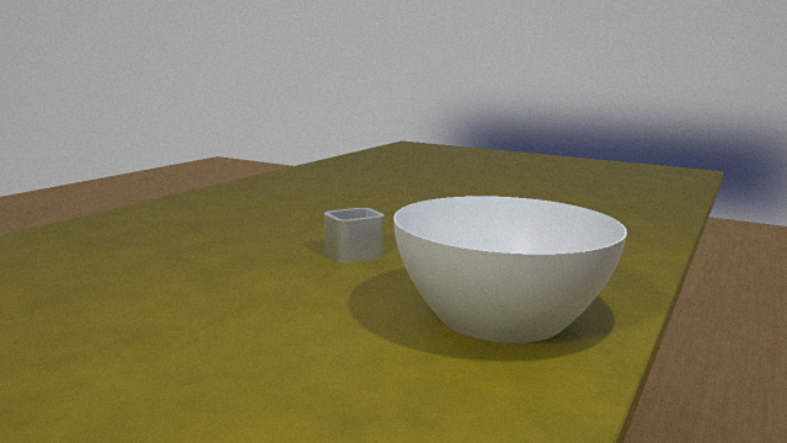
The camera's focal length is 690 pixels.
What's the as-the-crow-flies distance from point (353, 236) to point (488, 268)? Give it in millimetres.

354

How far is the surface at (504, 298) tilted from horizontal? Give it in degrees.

66

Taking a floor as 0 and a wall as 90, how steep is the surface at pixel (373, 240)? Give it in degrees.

90

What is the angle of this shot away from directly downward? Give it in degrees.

76

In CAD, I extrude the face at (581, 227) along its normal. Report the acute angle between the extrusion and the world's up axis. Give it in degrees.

77

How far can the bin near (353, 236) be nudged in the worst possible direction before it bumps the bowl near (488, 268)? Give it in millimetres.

140

